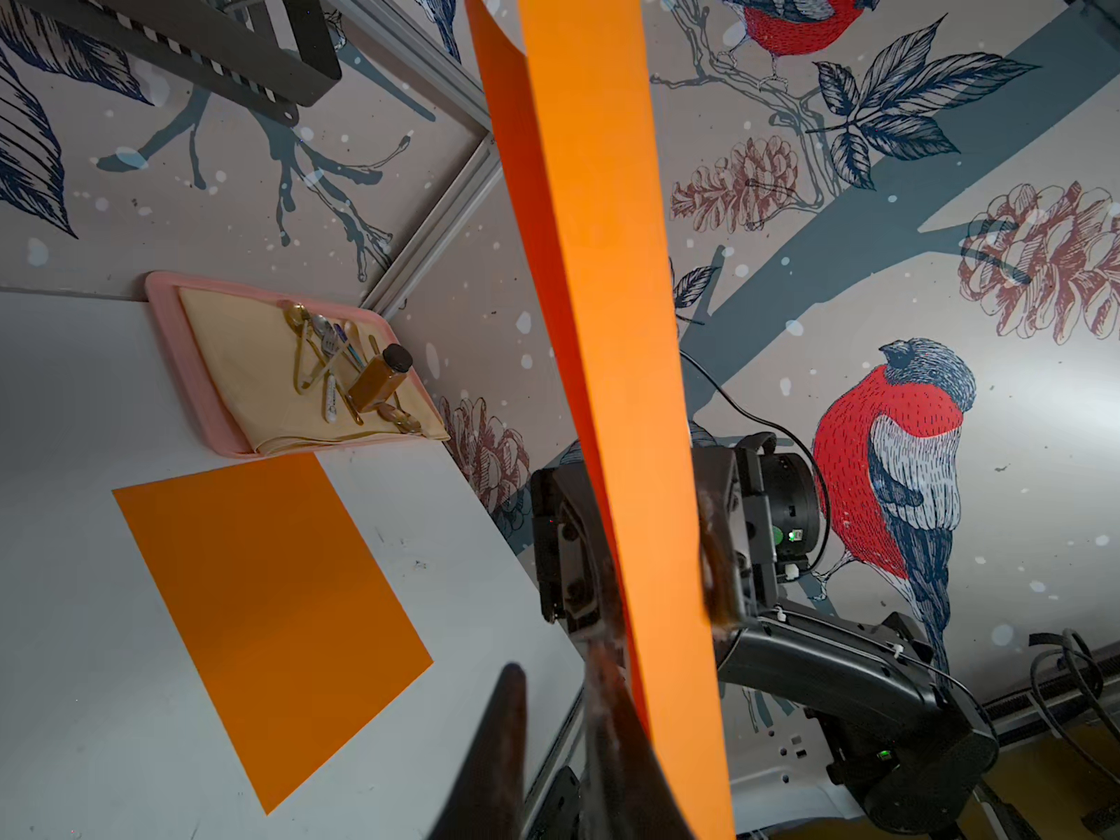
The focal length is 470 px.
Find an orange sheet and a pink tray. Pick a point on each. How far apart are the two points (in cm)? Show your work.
Orange sheet: pixel (299, 637), depth ~ 47.0 cm
Pink tray: pixel (225, 439), depth ~ 53.1 cm
Difference across the image ~ 21.6 cm
Depth difference = 53.1 - 47.0 = 6.1 cm
Total distance = sqrt(difference across the image**2 + depth difference**2) = sqrt(21.6**2 + 6.1**2) = 22.4 cm
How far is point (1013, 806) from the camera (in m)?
0.536
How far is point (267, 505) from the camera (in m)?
0.526
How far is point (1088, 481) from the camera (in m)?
0.543
